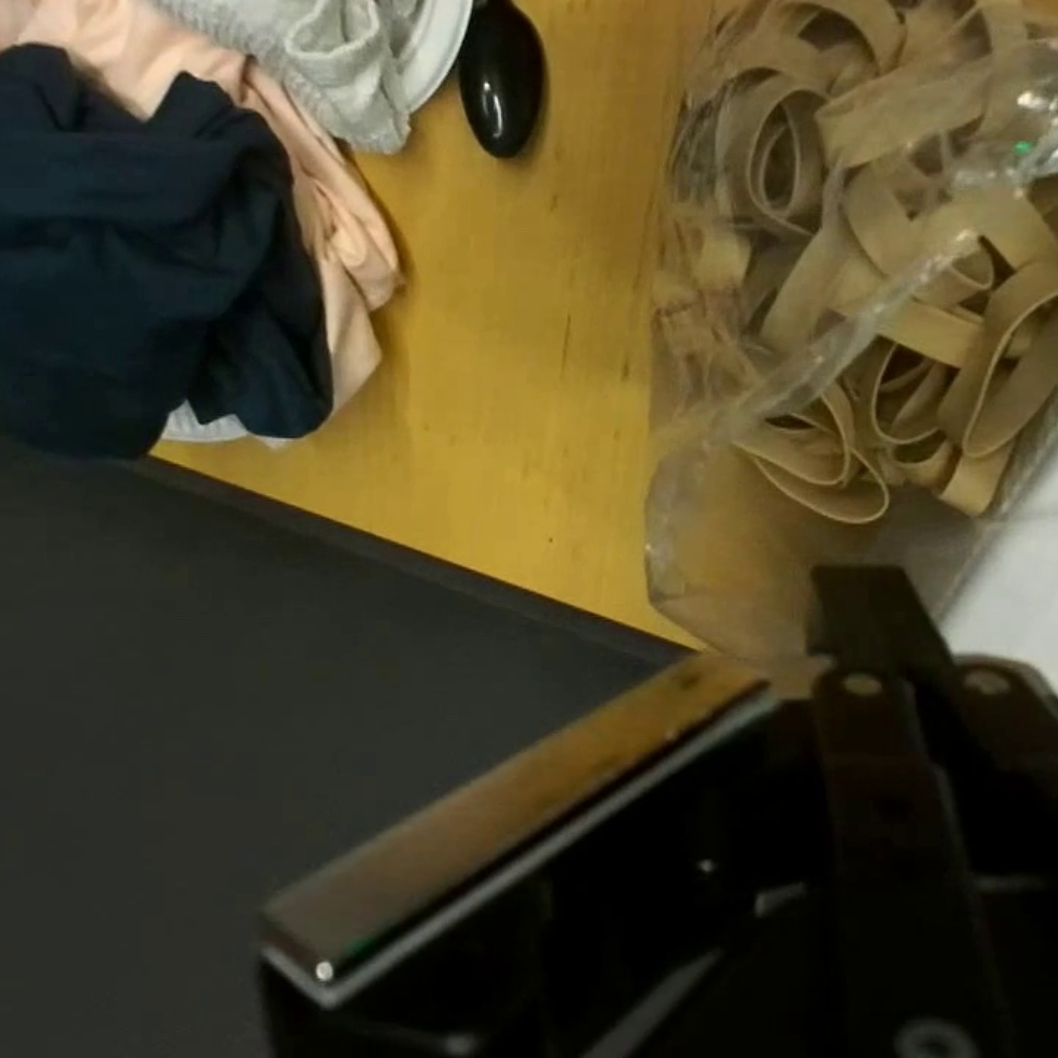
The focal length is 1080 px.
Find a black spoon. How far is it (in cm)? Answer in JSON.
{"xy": [501, 53], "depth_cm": 41.8}
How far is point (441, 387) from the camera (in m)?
0.55
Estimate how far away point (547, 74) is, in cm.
42.9
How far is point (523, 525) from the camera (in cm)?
58.9
